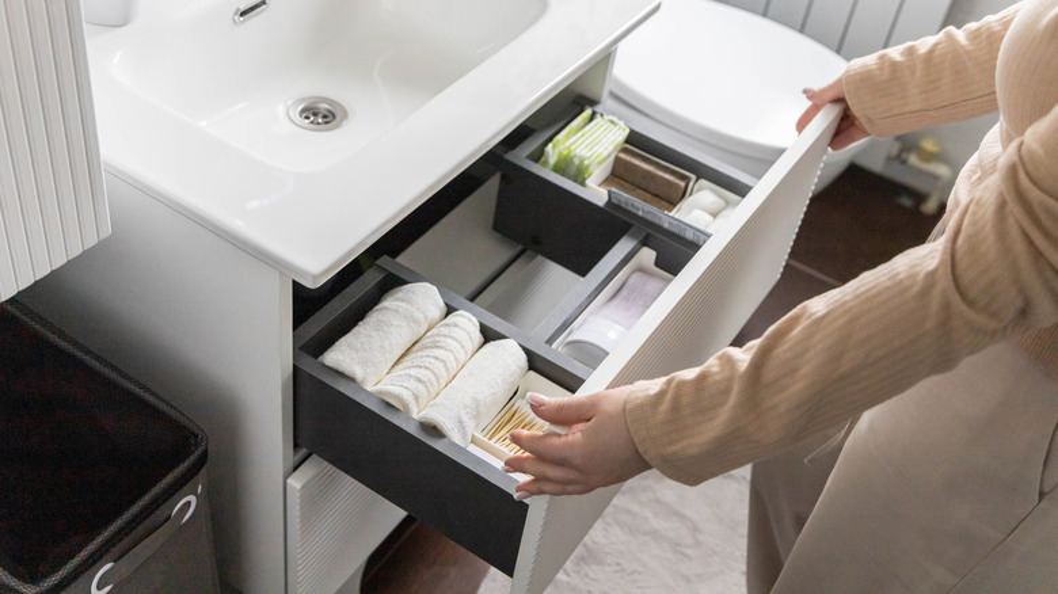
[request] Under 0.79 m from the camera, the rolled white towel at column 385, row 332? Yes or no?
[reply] no
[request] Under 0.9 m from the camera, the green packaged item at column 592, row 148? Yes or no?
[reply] no
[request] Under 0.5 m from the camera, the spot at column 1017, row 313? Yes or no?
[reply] no
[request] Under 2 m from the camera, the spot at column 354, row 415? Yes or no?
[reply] yes
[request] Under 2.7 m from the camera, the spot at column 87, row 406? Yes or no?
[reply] yes
